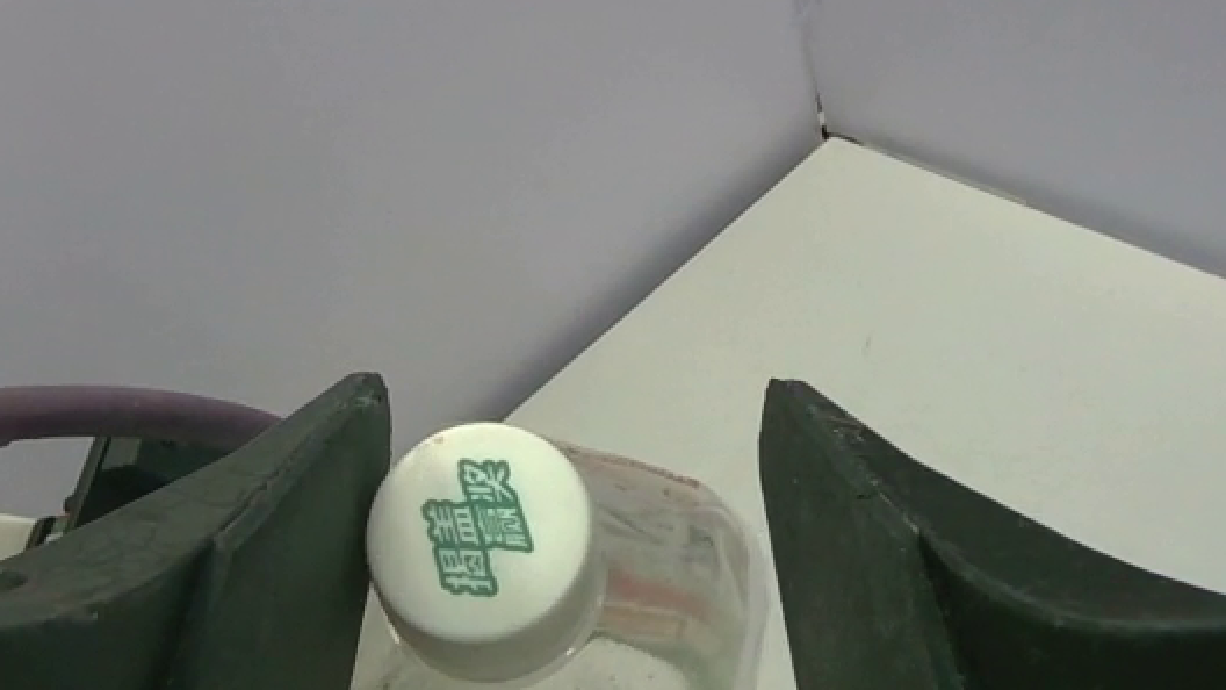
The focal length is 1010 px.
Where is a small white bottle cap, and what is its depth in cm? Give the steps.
Location: (479, 523)
Endpoints: (462, 425), (504, 682)
Span in pixels = √((504 - 462)² + (682 - 425)²) = 260 px
Physical span ≈ 3.0 cm
Depth = focal length × physical span / span in pixels = 1010 × 3.0 / 260 = 11.7 cm
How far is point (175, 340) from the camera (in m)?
0.634
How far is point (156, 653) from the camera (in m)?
0.067
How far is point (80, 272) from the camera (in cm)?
58.2
